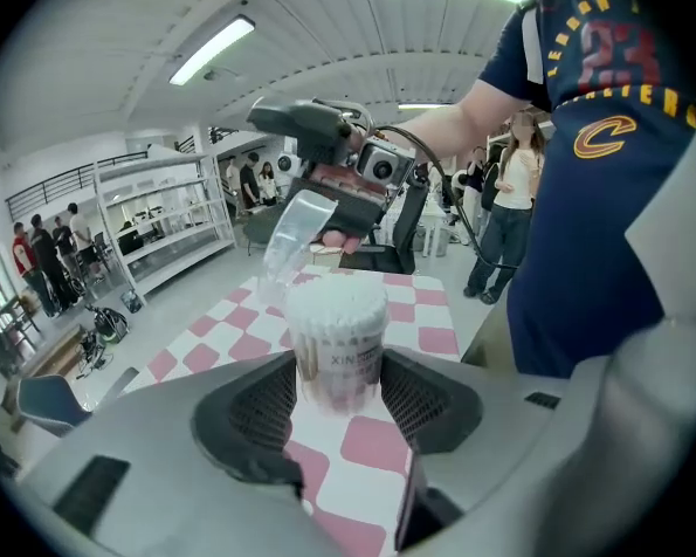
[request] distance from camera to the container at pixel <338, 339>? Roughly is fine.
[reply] approximately 0.07 m
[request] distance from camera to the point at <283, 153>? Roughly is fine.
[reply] approximately 0.16 m
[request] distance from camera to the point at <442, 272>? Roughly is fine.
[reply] approximately 2.14 m
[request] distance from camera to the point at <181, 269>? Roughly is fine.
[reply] approximately 2.14 m
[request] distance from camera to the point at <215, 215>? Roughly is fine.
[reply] approximately 2.90 m
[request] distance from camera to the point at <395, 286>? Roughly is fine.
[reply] approximately 0.49 m
